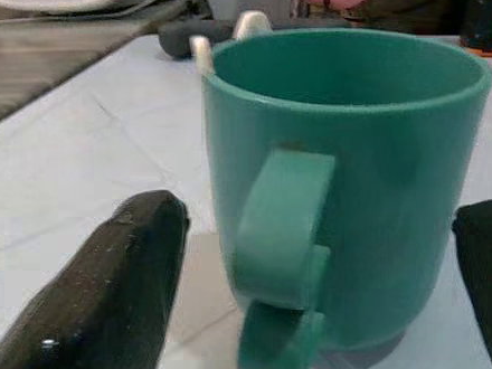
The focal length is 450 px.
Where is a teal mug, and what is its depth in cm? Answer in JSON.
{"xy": [341, 131], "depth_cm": 9.7}
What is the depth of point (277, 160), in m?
0.10
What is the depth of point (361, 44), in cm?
16.1
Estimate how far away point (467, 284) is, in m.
0.10
